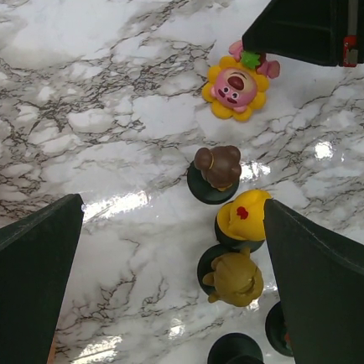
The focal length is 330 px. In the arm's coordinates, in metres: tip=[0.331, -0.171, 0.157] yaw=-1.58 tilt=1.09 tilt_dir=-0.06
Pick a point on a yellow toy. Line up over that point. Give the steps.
Yellow toy: at (244, 215)
Spot straight below the gripper: (163, 222)
Offset right in the picture ≈ 0.056 m
Offset up in the picture ≈ 0.002 m
Picture right, in the arm's axes = (cos(yaw), sin(yaw)) = (cos(-1.58), sin(-1.58)) = (-0.009, -1.000)
Picture up, in the arm's axes = (-sin(yaw), cos(yaw)) = (1.000, -0.009)
Move = offset right × picture right + offset up × picture up = 0.056 × (-0.009, -1.000) + 0.002 × (1.000, -0.009) = (0.001, -0.056) m
Target = tip + move = (0.331, -0.171) + (0.001, -0.056) = (0.332, -0.227) m
Length of the move = √(0.001² + (-0.056)²) = 0.056 m
Lined up already (within 0.02 m)? 0.056 ≥ 0.02, so no
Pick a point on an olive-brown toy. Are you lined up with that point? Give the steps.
Olive-brown toy: at (235, 277)
Spot straight below the gripper: (163, 222)
Offset right in the picture ≈ 0.049 m
Offset up in the picture ≈ -0.042 m
Picture right, in the arm's axes = (cos(yaw), sin(yaw)) = (cos(-1.58), sin(-1.58)) = (-0.009, -1.000)
Picture up, in the arm's axes = (-sin(yaw), cos(yaw)) = (1.000, -0.009)
Move = offset right × picture right + offset up × picture up = 0.049 × (-0.009, -1.000) + (-0.042) × (1.000, -0.009) = (-0.042, -0.049) m
Target = tip + move = (0.331, -0.171) + (-0.042, -0.049) = (0.289, -0.220) m
Length of the move = √((-0.042)² + (-0.049)²) = 0.065 m
Lined up (within 0.02 m)? 0.065 ≥ 0.02, so no
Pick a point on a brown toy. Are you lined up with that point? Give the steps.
Brown toy: at (217, 167)
Spot straight below the gripper: (163, 222)
Offset right in the picture ≈ 0.039 m
Offset up in the picture ≈ 0.037 m
Picture right, in the arm's axes = (cos(yaw), sin(yaw)) = (cos(-1.58), sin(-1.58)) = (-0.009, -1.000)
Picture up, in the arm's axes = (-sin(yaw), cos(yaw)) = (1.000, -0.009)
Move = offset right × picture right + offset up × picture up = 0.039 × (-0.009, -1.000) + 0.037 × (1.000, -0.009) = (0.037, -0.039) m
Target = tip + move = (0.331, -0.171) + (0.037, -0.039) = (0.368, -0.210) m
Length of the move = √(0.037² + (-0.039)²) = 0.054 m
Lined up (within 0.02 m)? 0.054 ≥ 0.02, so no
